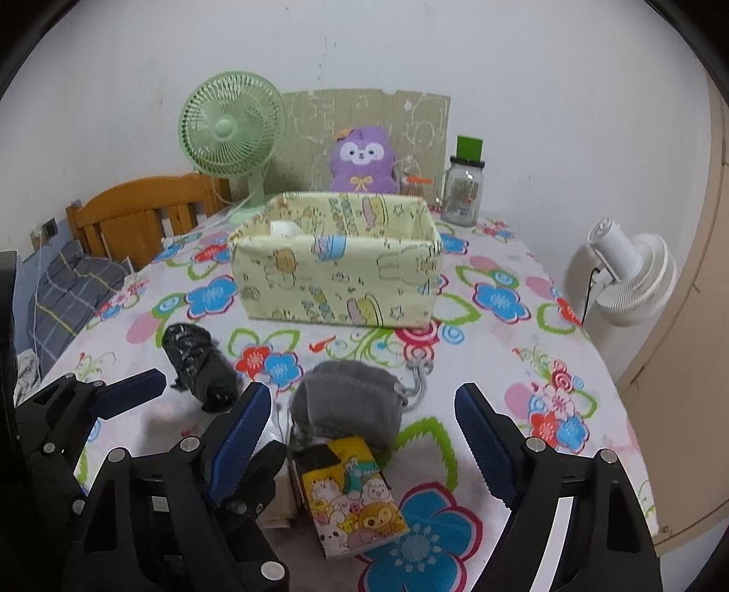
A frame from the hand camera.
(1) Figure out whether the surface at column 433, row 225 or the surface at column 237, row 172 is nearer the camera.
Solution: the surface at column 433, row 225
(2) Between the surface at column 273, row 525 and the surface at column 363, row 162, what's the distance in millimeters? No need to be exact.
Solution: approx. 575mm
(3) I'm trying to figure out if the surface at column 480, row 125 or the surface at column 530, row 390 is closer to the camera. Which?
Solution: the surface at column 530, row 390
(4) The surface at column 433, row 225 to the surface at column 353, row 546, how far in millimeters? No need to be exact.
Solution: approx. 265mm
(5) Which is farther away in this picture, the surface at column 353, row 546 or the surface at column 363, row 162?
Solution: the surface at column 363, row 162
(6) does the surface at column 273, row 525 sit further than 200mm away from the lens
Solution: no
